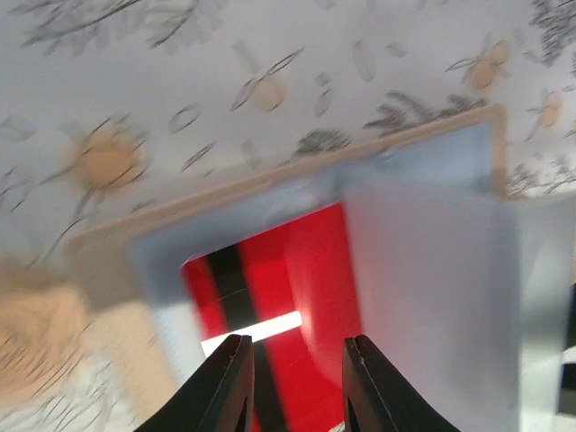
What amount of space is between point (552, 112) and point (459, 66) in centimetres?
6.2

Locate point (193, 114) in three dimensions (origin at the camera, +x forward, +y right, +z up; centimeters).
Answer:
(10.7, -2.6, 2.8)

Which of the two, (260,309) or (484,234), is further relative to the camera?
(260,309)

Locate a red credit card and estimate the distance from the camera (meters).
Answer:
[287, 270], 0.130 meters

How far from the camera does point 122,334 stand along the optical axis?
11.4 centimetres

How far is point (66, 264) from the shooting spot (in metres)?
0.10

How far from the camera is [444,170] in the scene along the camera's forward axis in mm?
150

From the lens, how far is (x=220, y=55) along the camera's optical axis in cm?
10.6

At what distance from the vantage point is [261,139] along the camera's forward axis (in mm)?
117

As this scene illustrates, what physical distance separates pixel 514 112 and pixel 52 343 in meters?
0.18

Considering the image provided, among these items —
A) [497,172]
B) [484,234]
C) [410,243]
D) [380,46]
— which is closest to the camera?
[484,234]

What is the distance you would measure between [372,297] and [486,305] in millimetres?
48

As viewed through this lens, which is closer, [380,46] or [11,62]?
[11,62]

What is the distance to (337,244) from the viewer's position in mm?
134

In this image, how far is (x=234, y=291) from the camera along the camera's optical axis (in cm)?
12.5

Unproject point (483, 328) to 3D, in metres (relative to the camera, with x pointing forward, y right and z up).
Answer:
(0.089, 0.045, -0.026)

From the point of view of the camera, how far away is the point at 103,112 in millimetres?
98

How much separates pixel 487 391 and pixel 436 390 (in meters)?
0.01
